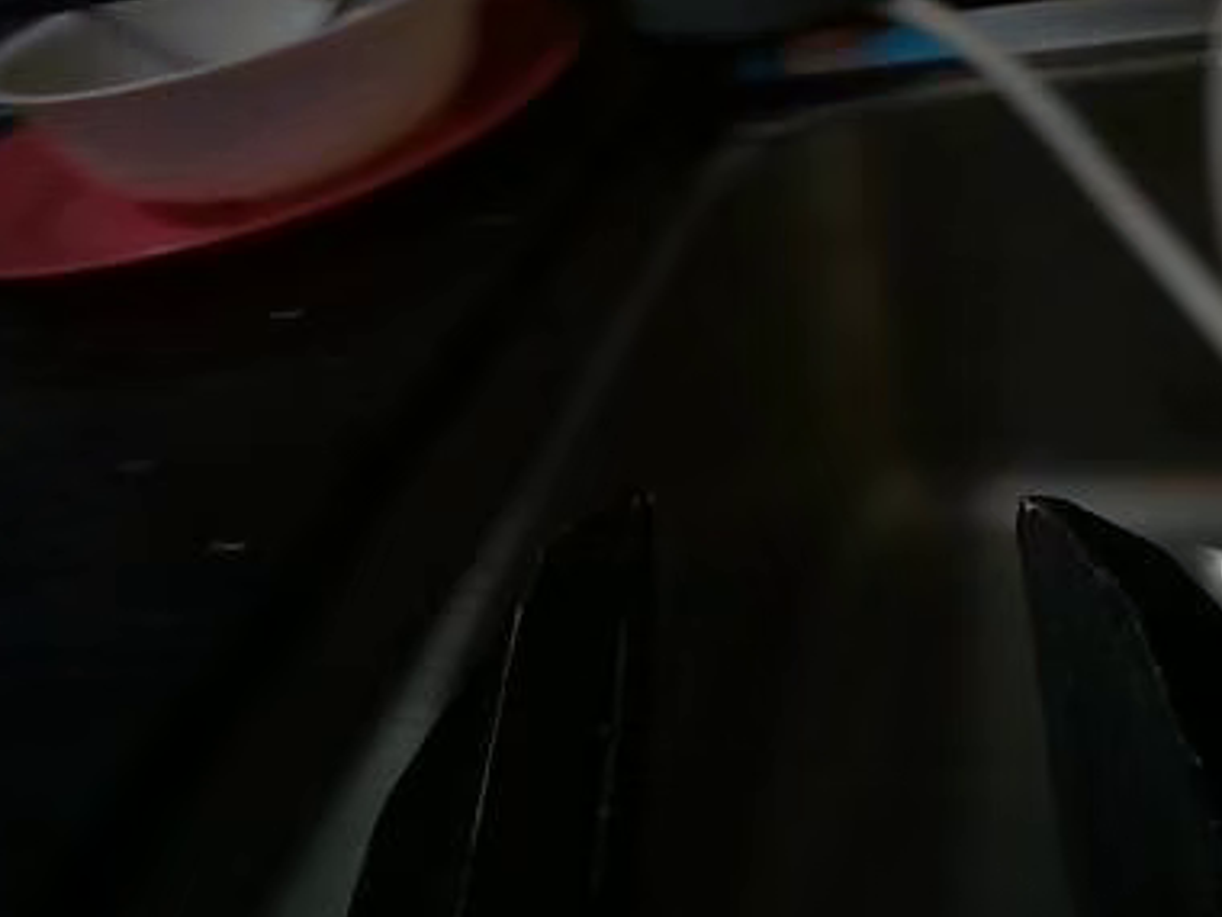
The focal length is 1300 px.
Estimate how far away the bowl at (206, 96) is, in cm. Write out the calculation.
Real size ≈ 12.7 cm
Edge pixels: (27, 123), (472, 57)
Apparent size = sqrt((472 - 27)^2 + (123 - 57)^2) = 450 px
Depth = focal length * real size / apparent size = 1300 * 12.7 / 450 = 36.7 cm
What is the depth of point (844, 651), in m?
0.472
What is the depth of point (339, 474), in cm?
26.4
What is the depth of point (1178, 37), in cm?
44.6
